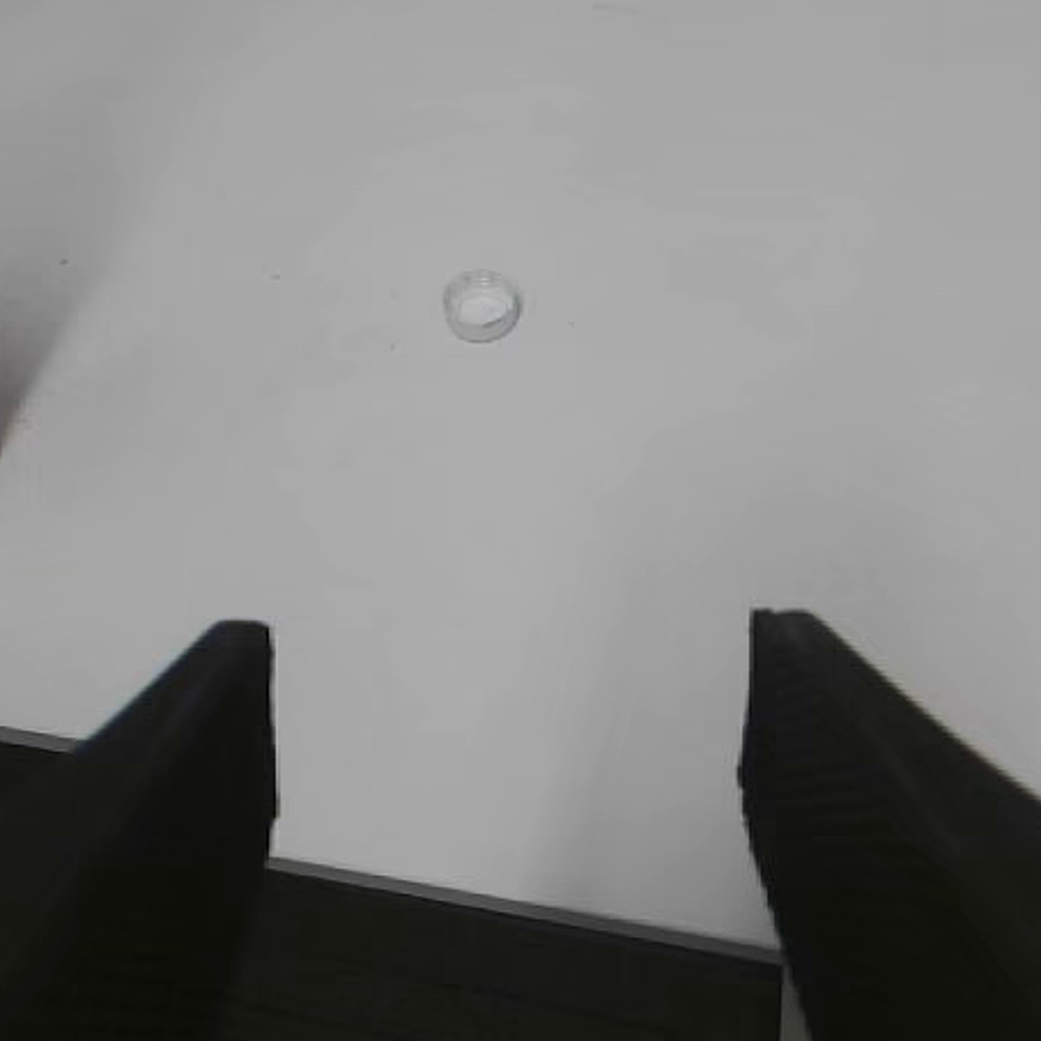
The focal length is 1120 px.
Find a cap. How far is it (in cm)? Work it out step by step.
Pixel: (481, 304)
Opposite edges: (444, 306), (520, 306)
Span in the image = 520 - 444 = 76 px
True span ≈ 3.2 cm
Depth = focal length * true span / span in the image = 1120 * 3.2 / 76 = 47.2 cm
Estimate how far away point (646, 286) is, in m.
0.474
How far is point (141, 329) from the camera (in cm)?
47.0
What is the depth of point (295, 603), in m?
0.395
